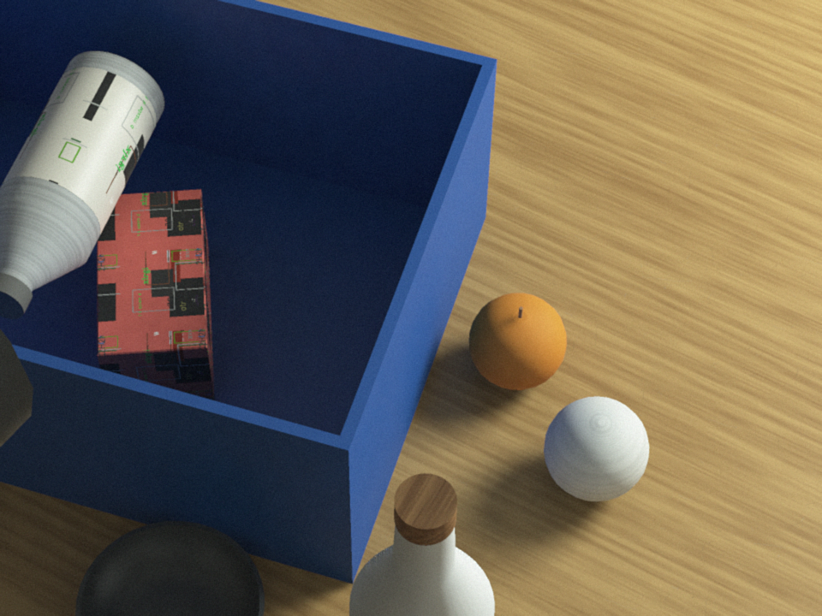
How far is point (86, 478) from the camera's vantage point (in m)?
1.247

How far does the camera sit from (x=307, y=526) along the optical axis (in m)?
1.206

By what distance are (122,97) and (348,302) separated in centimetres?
20.8

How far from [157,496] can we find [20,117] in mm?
359

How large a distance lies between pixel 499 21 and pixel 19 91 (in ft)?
1.189

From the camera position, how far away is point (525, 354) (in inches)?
50.76

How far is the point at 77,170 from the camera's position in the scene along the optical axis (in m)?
1.264

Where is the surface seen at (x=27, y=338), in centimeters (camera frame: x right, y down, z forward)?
(-25.9, 2.1, 134.9)

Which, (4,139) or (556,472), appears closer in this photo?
(556,472)

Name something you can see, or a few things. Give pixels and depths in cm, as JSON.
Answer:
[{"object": "bottle", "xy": [72, 172], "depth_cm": 126.2}, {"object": "ball", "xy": [596, 448], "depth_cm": 123.8}]

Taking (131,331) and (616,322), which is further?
(616,322)

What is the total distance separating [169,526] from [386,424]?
0.153 metres

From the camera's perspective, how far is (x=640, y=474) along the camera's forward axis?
1257mm

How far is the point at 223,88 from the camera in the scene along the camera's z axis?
1.372 meters

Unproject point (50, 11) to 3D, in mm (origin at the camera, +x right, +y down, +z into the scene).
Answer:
(-245, -202, 1361)

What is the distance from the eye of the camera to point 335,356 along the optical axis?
1343 millimetres

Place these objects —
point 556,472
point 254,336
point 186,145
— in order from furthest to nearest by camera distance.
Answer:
point 186,145, point 254,336, point 556,472

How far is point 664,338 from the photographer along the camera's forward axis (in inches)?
53.46
